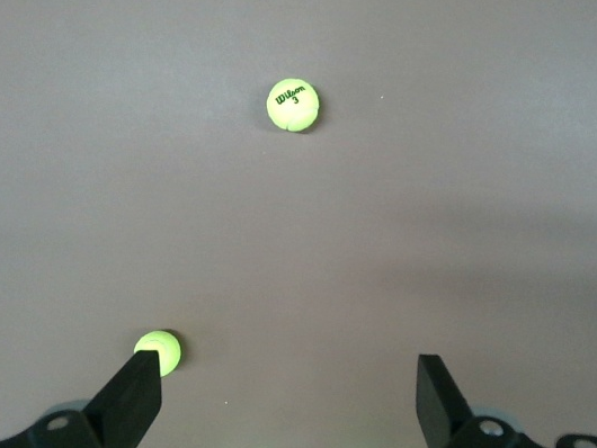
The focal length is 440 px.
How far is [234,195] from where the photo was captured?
2.127 ft

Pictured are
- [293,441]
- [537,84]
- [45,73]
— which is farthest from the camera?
[293,441]

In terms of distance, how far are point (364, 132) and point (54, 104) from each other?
0.46m

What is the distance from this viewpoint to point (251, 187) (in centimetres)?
64.4

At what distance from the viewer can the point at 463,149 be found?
1.990 feet

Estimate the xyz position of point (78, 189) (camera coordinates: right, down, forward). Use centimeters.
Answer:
(-33.2, -5.2, 66.9)

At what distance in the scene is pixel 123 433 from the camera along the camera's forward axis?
128 millimetres

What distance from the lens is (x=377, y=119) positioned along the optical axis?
61.0 cm

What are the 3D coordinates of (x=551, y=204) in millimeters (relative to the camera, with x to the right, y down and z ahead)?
(364, -28, 609)

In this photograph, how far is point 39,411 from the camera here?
74.5 centimetres

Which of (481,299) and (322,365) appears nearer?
(481,299)

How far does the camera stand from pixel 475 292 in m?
0.64

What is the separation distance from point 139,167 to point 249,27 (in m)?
0.26

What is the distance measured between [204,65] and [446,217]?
1.345 ft

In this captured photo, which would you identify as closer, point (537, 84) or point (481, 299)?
point (537, 84)

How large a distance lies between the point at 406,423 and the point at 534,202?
0.40 metres

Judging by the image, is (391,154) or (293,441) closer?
(391,154)

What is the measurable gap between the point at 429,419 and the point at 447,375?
0.052 feet

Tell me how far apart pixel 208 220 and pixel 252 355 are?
0.22m

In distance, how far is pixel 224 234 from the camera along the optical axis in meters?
0.66

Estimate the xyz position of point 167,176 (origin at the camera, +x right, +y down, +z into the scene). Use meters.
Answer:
(-0.194, -0.071, 0.652)

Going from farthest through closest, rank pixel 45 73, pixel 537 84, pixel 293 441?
pixel 293 441 → pixel 45 73 → pixel 537 84

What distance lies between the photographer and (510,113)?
592mm
